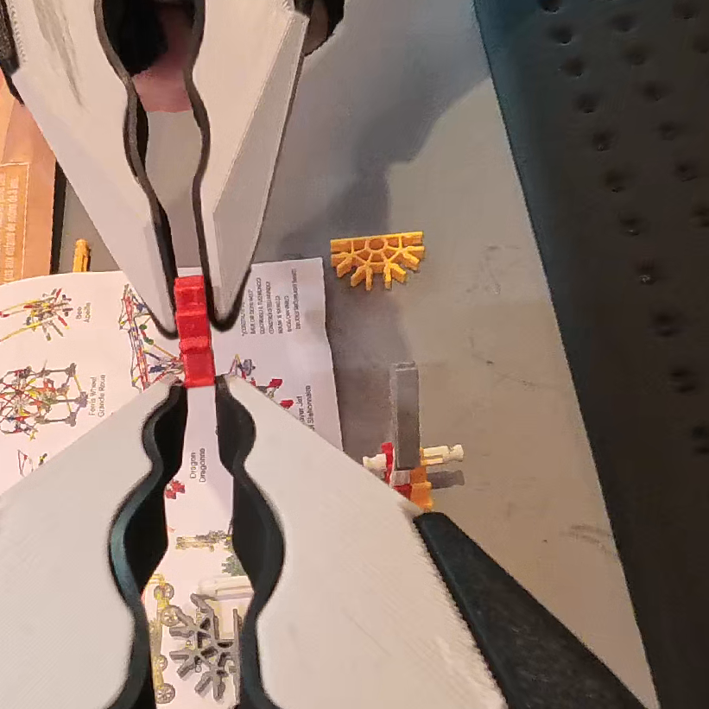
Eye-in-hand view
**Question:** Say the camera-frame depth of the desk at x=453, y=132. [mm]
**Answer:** Around 350 mm.

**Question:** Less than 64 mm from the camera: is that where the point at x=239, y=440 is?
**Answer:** No.

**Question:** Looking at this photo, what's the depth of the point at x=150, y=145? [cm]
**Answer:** Around 35.2 cm.

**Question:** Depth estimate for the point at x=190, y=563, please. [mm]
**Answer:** Around 234 mm.

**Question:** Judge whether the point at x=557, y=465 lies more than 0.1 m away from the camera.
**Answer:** Yes.

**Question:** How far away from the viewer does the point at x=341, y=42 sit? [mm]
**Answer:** Around 385 mm.

